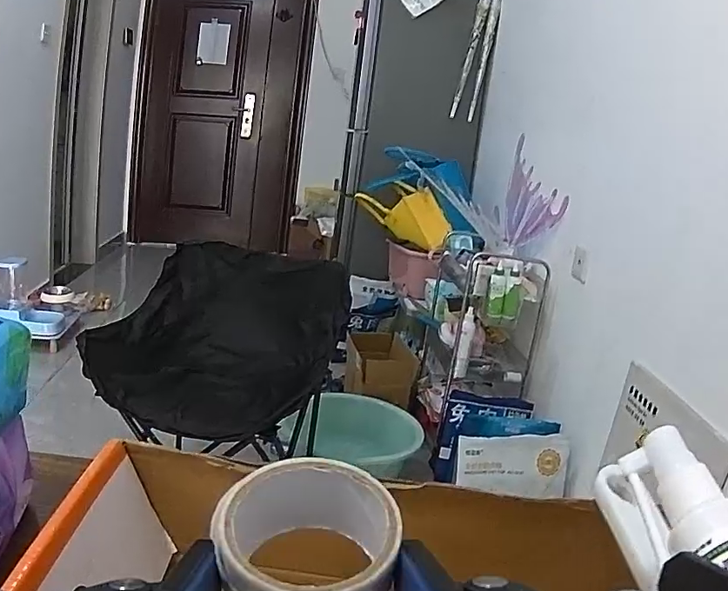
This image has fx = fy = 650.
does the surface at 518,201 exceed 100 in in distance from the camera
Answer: No
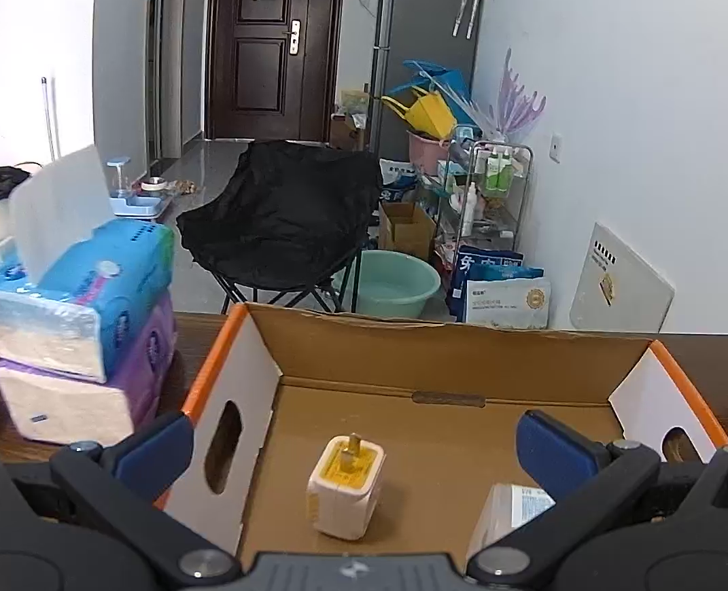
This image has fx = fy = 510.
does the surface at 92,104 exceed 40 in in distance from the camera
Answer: Yes
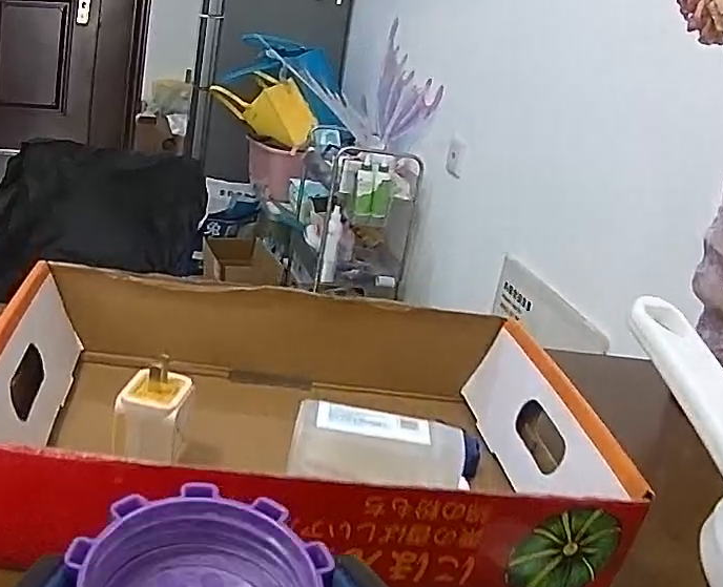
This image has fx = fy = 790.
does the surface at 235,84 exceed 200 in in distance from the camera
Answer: No
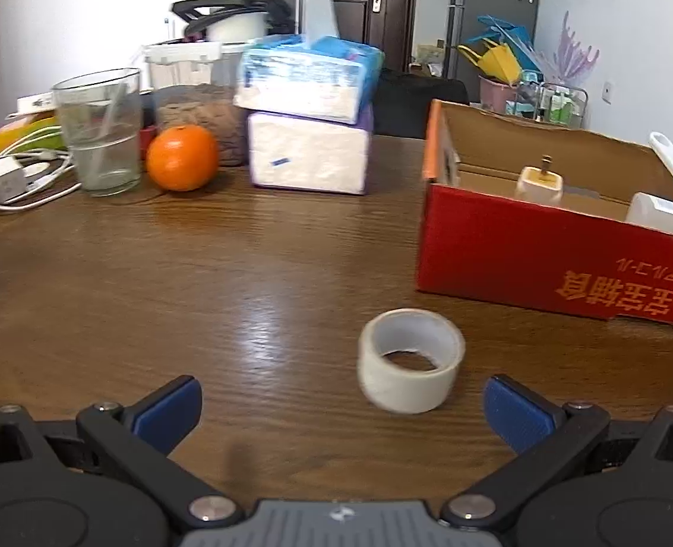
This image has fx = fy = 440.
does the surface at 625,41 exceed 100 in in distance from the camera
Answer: No
